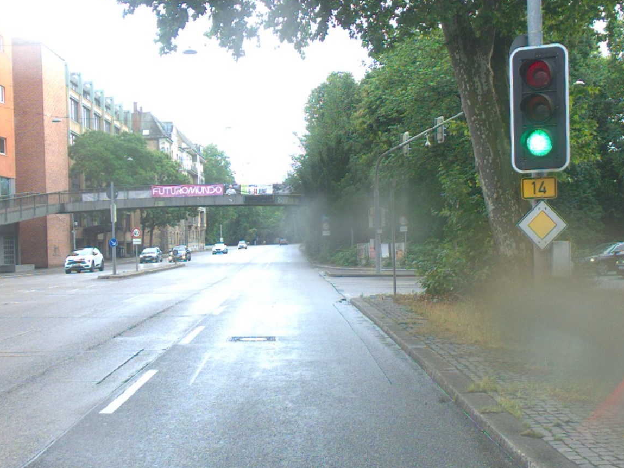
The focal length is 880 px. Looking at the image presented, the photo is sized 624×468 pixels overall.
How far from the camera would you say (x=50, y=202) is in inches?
3072

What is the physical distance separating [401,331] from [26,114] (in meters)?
69.3

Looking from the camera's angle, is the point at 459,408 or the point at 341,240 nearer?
the point at 459,408

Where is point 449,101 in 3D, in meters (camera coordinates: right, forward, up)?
(8.47, 54.38, 7.82)

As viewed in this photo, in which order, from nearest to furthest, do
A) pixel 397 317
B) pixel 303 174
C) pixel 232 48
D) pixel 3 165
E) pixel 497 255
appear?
pixel 397 317 < pixel 497 255 < pixel 232 48 < pixel 303 174 < pixel 3 165

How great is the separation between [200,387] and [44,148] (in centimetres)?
7180

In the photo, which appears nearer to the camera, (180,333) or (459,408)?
(459,408)

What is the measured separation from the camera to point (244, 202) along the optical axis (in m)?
74.5

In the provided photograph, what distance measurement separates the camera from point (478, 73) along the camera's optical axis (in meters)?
22.9

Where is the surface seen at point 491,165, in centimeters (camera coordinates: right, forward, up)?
(458, 2255, 166)

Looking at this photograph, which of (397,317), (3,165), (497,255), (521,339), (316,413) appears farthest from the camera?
(3,165)

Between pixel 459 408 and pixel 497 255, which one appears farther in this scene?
pixel 497 255

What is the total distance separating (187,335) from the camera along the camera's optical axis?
15055 mm

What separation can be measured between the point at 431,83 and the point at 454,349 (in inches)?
1649

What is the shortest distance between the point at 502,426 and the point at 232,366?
4769mm

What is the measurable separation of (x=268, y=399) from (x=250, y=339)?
5.70m

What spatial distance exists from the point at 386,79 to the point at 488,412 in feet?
174

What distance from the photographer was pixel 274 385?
9.63 meters

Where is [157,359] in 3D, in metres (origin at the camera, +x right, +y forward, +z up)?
(-2.13, 12.06, -1.65)

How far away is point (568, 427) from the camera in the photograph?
6.96 meters

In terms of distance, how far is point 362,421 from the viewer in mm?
7814

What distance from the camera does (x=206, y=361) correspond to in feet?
38.5

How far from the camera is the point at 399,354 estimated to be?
1221 cm
